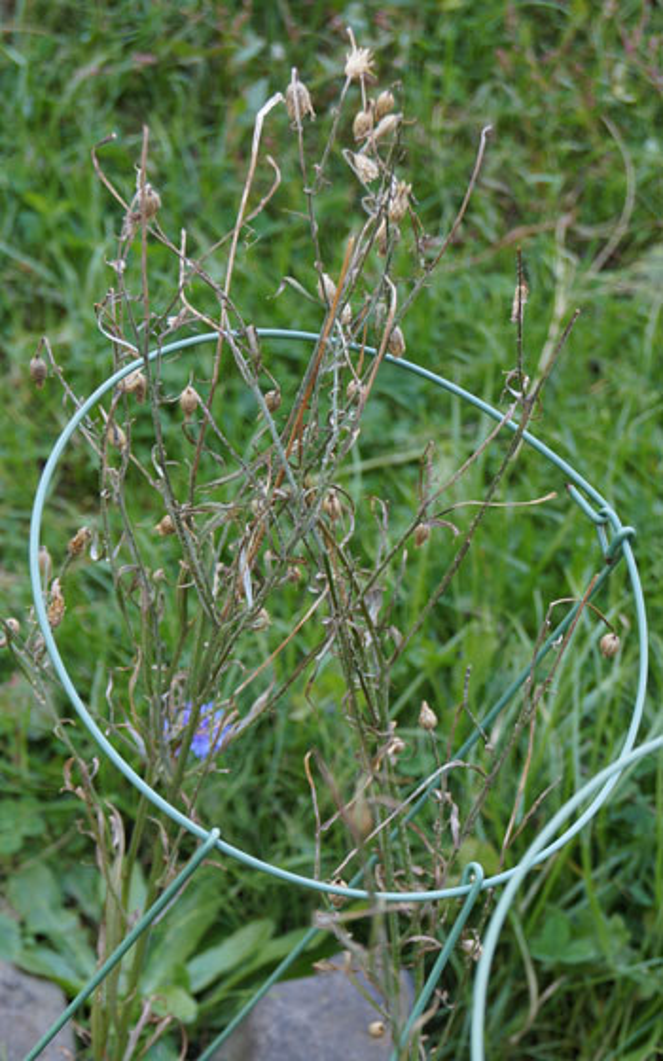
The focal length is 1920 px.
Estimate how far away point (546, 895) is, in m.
1.04
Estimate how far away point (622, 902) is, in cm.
109.5
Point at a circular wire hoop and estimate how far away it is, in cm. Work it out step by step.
Position in the image: (472, 874)
Endpoints: (63, 431), (580, 828)
Apparent span = √((580 − 63)² + (828 − 431)²) = 652 px
Real span ≈ 29.1 cm
Distance from the camera = focal length × real span ÷ apparent span = 1920 × 29.1 ÷ 652 = 85.7 cm
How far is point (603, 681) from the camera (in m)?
1.14
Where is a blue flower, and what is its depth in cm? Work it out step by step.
Position in the image: (203, 732)
Endpoints: (167, 722), (226, 739)
Apparent span = √((226 − 167)² + (739 − 722)²) = 61 px
Real span ≈ 2.9 cm
Distance from the camera = focal length × real span ÷ apparent span = 1920 × 2.9 ÷ 61 = 91.3 cm
